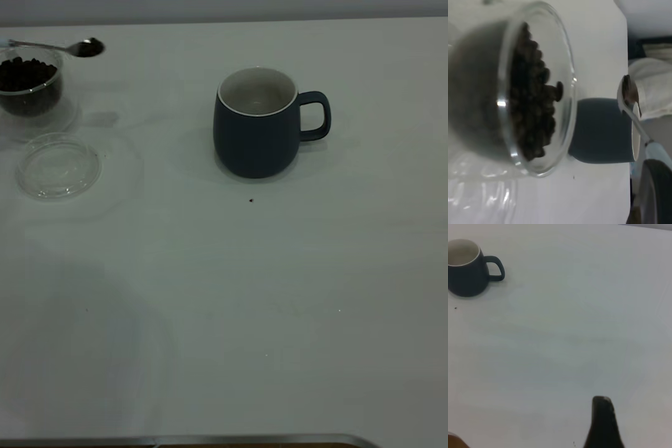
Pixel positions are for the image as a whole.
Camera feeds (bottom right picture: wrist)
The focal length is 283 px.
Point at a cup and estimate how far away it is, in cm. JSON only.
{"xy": [465, 268], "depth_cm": 53.8}
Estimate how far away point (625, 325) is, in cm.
58.3
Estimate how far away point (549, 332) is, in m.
0.57
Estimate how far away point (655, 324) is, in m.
0.59
